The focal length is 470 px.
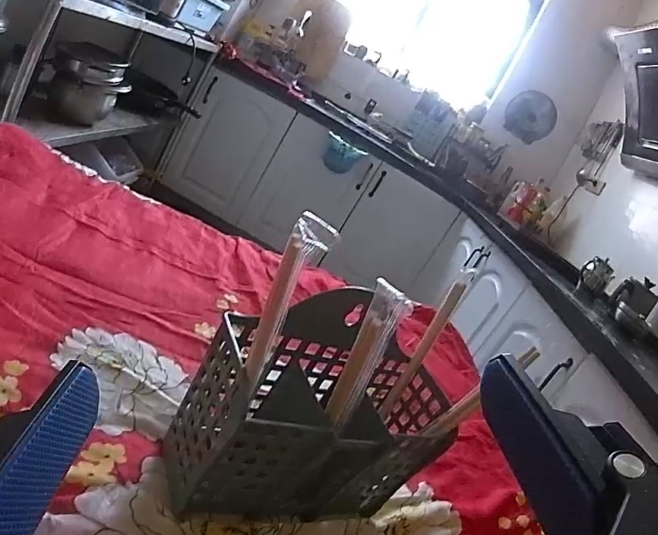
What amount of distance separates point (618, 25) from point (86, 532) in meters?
3.120

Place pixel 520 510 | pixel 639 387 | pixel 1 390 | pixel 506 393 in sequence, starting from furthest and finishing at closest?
pixel 639 387 → pixel 520 510 → pixel 1 390 → pixel 506 393

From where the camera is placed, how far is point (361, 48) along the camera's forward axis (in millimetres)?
2320

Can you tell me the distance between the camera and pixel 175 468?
27.7 centimetres

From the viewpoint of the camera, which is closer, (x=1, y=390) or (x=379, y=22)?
(x=1, y=390)

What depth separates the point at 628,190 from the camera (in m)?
1.755

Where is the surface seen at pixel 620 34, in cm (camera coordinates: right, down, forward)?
(128.1, -95.8, 155.1)

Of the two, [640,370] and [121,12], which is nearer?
[640,370]

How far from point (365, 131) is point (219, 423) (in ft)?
6.233

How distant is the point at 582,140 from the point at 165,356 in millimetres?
2570

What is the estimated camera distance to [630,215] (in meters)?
1.679

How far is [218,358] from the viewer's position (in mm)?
267

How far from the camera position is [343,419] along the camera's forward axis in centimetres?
25.9

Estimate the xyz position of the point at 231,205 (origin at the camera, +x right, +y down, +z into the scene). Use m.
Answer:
(-0.431, -0.272, 2.045)

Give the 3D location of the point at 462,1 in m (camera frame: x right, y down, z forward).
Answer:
(0.786, -1.469, 2.269)

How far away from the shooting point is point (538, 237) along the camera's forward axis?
6.895 feet

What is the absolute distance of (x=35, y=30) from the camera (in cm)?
69.7

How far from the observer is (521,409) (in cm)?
9.2

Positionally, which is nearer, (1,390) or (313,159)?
(1,390)

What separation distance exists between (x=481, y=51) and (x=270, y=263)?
226.9 centimetres

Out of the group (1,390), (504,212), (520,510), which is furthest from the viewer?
(504,212)

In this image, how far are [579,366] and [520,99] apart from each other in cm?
188.8

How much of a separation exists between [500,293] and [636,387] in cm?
70.2
